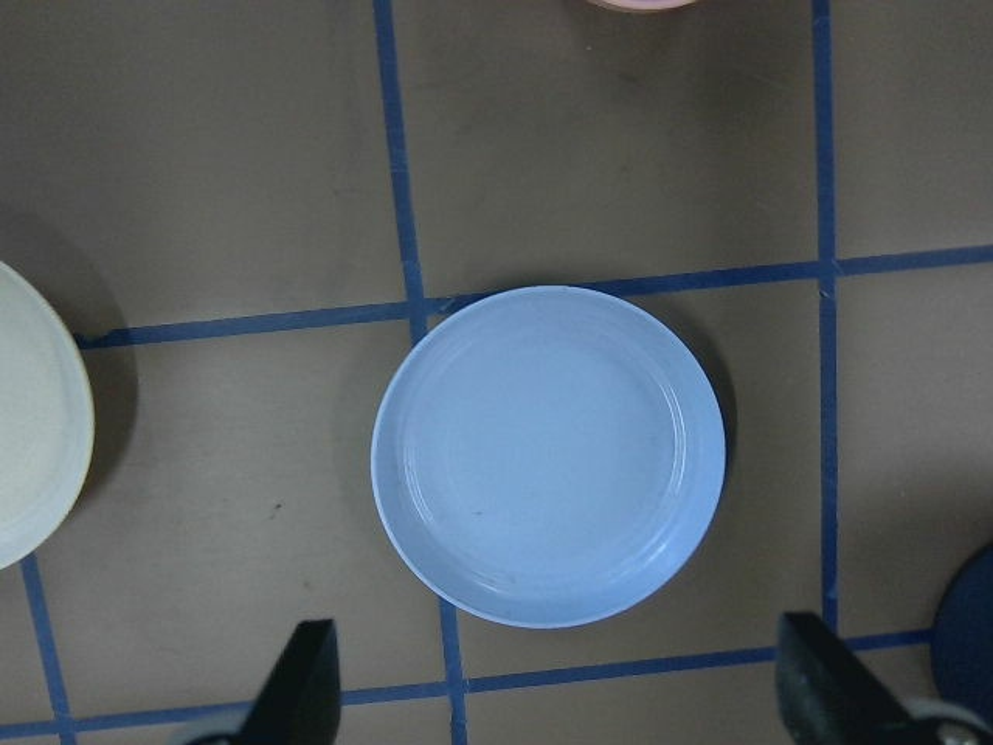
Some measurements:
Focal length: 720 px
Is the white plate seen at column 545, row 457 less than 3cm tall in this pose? yes
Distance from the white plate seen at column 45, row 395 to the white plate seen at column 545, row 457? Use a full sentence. The white plate seen at column 545, row 457 and the white plate seen at column 45, row 395 are 29.0cm apart.
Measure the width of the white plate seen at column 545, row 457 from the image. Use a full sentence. The white plate seen at column 545, row 457 has a width of 20.1cm.
